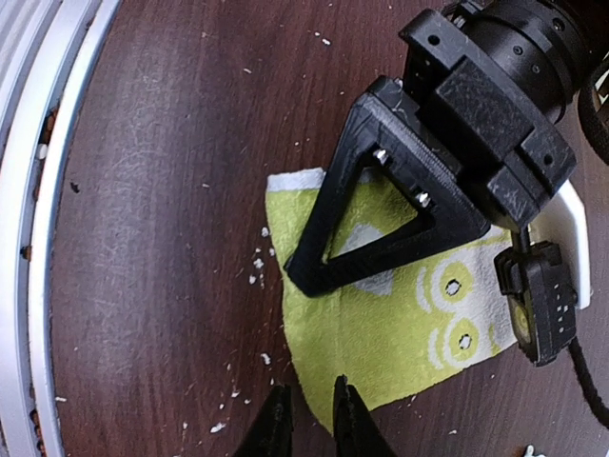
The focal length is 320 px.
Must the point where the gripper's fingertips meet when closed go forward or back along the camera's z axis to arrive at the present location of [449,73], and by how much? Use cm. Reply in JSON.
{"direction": "back", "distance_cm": 1.8}

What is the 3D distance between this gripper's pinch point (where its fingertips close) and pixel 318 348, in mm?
51

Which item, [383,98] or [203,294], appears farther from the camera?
[203,294]

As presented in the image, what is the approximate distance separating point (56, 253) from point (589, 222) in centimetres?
42.6

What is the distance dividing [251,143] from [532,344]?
15.9cm

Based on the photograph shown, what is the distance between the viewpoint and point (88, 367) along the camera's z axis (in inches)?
4.79

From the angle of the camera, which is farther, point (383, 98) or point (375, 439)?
point (383, 98)

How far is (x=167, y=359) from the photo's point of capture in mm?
134

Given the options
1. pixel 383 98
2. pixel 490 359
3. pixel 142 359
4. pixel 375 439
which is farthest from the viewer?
pixel 490 359

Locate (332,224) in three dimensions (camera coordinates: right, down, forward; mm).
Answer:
(9, -1, 122)

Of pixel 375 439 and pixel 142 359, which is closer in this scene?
pixel 375 439

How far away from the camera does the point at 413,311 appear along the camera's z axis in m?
0.158

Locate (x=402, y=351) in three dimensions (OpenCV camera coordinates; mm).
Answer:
(49, 65, 156)

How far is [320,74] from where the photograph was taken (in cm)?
16.5

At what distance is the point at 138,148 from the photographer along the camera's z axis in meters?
0.137

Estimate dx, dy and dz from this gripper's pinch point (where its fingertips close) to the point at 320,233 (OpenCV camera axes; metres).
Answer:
(0.003, -0.052, 0.033)

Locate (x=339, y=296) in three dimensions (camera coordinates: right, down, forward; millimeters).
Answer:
(14, 33, 148)

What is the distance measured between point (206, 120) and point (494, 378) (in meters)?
0.250

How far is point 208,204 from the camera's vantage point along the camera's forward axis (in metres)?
0.145

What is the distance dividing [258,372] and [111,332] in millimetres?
74

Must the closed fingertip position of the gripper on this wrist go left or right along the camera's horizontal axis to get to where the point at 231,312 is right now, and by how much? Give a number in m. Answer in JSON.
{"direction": "left", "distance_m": 0.038}

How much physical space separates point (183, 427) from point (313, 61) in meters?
0.207

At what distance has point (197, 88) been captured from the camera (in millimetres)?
146

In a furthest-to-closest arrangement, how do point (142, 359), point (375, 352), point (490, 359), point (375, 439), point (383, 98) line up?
point (490, 359)
point (375, 352)
point (142, 359)
point (383, 98)
point (375, 439)

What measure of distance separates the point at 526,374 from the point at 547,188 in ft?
0.708

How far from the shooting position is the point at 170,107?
14.2 centimetres

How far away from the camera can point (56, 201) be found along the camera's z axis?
12.3 centimetres
